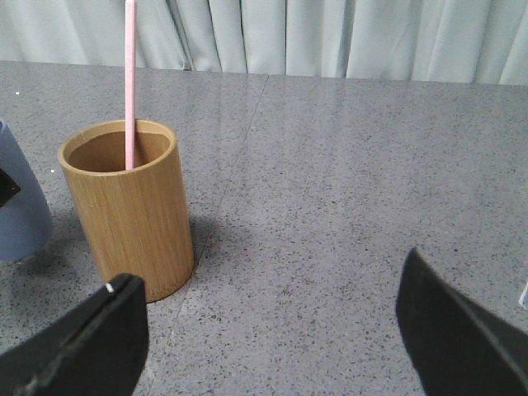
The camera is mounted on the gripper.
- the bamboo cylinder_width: 0.08 m.
